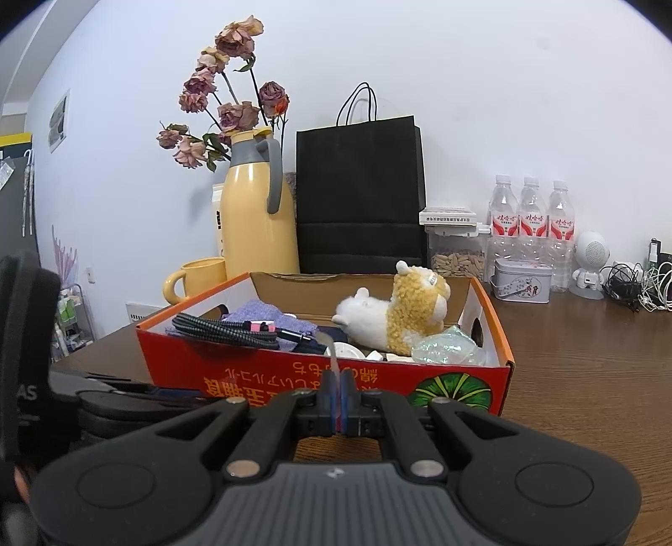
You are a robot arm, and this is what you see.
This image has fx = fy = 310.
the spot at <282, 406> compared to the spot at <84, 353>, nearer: spot at <282, 406>
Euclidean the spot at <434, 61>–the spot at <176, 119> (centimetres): 79
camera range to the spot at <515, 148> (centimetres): 51
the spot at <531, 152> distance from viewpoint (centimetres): 50
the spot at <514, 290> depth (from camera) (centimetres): 48
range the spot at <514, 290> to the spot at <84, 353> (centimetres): 72
